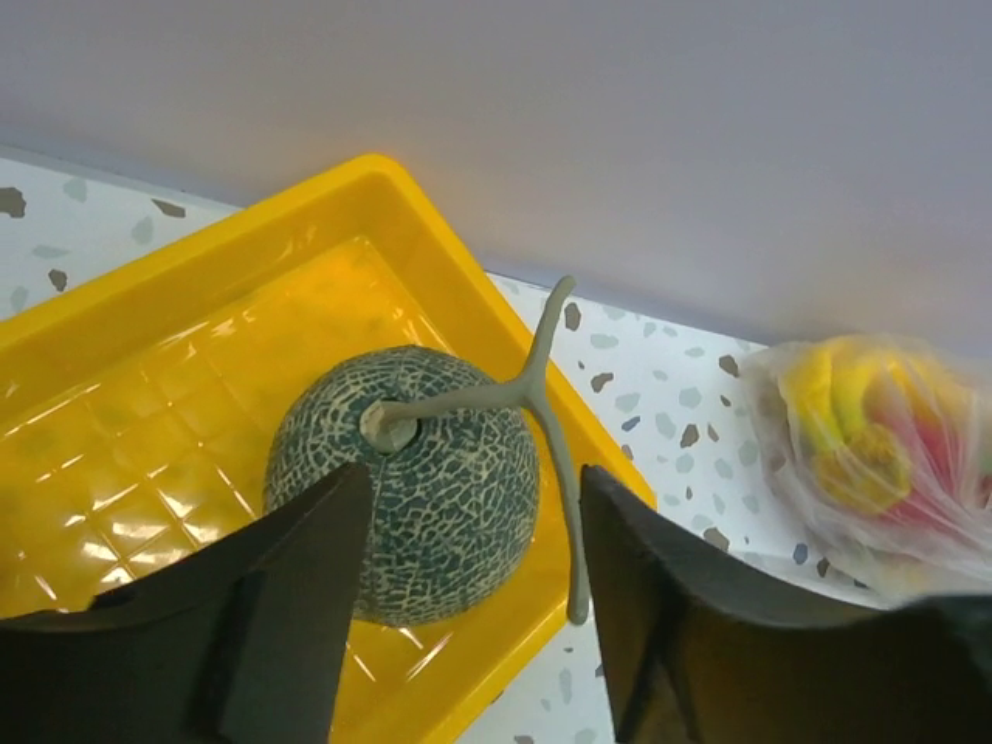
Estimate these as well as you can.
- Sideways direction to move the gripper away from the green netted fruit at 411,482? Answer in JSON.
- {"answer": "right"}
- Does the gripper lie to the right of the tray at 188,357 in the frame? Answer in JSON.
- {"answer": true}
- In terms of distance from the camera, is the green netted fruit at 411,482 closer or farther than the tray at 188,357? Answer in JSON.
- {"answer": "closer"}
